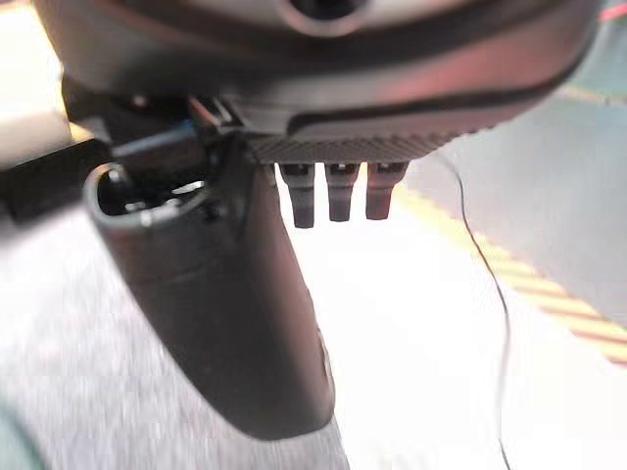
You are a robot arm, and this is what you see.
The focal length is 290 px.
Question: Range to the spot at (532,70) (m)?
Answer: 0.04

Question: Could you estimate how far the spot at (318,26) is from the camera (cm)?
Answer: 4

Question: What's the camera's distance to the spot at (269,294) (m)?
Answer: 0.06

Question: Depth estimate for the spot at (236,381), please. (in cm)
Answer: 7

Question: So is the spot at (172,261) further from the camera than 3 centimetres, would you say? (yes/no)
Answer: Yes

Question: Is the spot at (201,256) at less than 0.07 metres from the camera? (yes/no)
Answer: Yes

